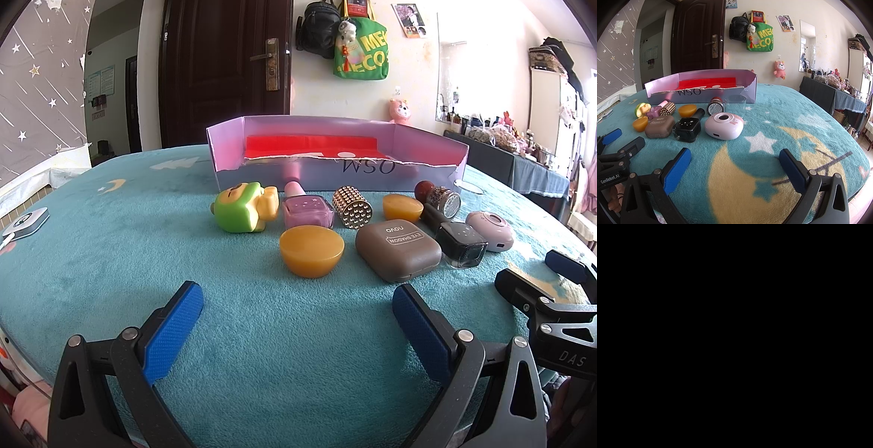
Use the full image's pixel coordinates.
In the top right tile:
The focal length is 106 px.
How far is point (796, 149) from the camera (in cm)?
12.0
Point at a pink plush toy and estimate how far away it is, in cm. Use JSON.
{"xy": [780, 69], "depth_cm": 113.9}
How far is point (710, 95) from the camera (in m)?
0.233
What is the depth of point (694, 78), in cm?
41.3
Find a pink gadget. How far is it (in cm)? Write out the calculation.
Location: (724, 127)
Endpoints: (705, 121), (742, 130)
Size in pixels = sqrt((742 - 705)^2 + (130 - 121)^2) = 38 px
True size ≈ 5.0 cm
Depth = focal length * true size / size in pixels = 106 * 5.0 / 38 = 13.9 cm
